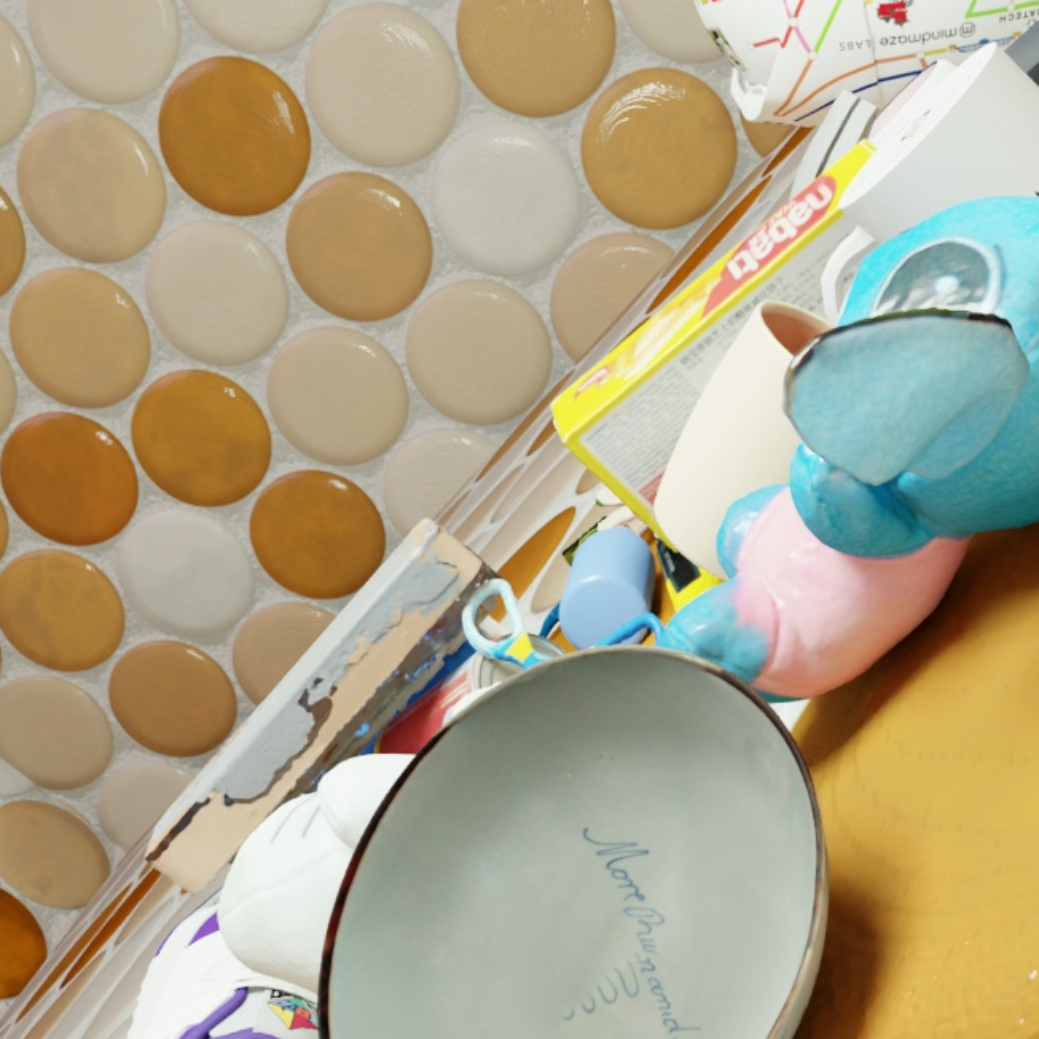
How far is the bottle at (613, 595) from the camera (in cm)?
82.3
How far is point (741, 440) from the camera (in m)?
0.598
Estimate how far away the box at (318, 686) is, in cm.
76.9
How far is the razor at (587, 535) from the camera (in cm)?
100.7
